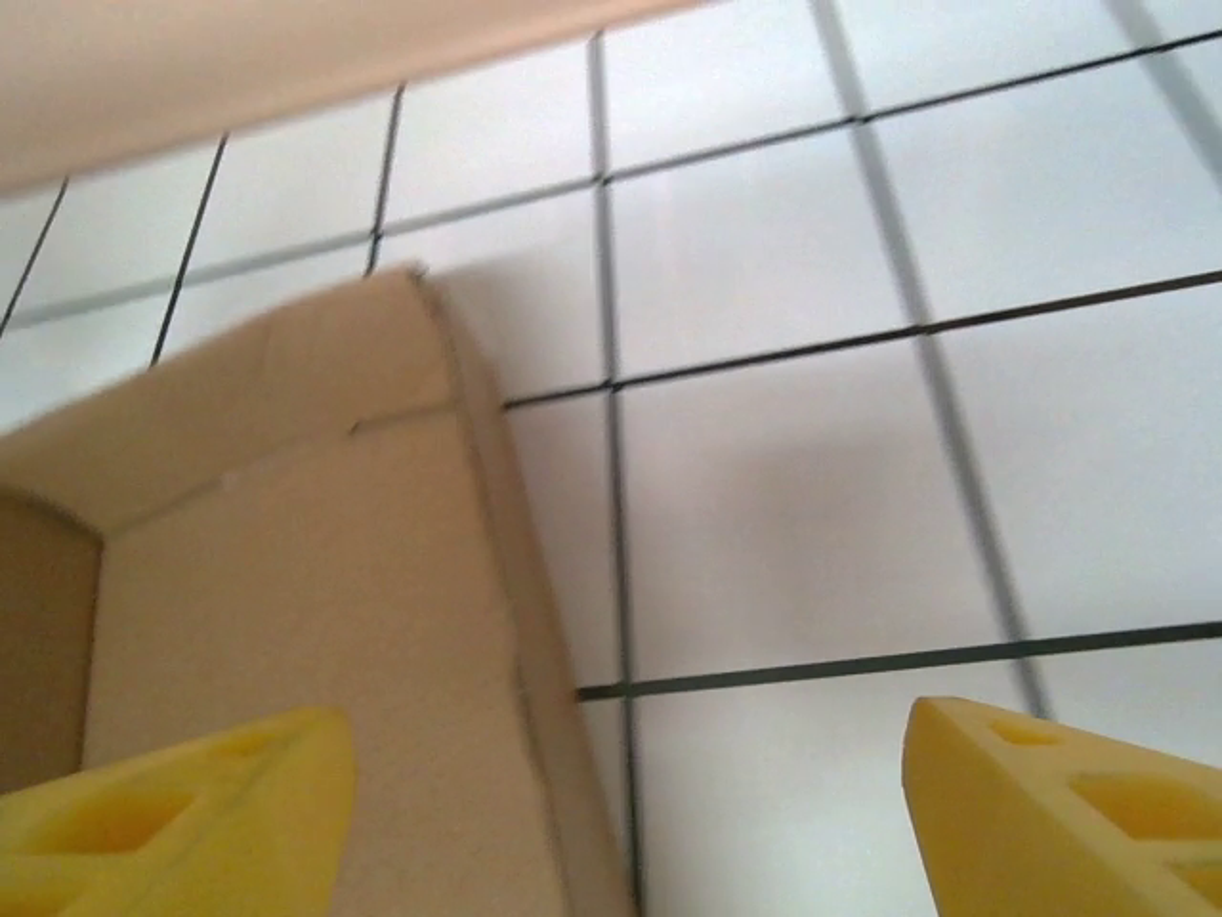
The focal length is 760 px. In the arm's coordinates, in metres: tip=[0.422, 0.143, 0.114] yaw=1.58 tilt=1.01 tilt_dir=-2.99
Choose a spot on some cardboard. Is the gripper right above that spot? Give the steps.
Cardboard: pixel (291, 516)
Spot straight below the gripper: (730, 822)
Offset right in the image ≈ -0.143 m
Offset up in the image ≈ 0.101 m
Image right, in the arm's axes = (cos(yaw), sin(yaw)) = (cos(1.58), sin(1.58)) = (-0.009, 1.000)
Image up, in the arm's axes = (-sin(yaw), cos(yaw)) = (-1.000, -0.009)
Move = offset right × image right + offset up × image up = -0.143 × (-0.009, 1.000) + 0.101 × (-1.000, -0.009) = (-0.100, -0.144) m
Target = tip + move = (0.422, 0.143) + (-0.100, -0.144) = (0.322, -0.001) m
Distance to move = √((-0.100)² + (-0.144)²) = 0.175 m
Lined up (within 0.02 m)? 0.175 ≥ 0.02, so no
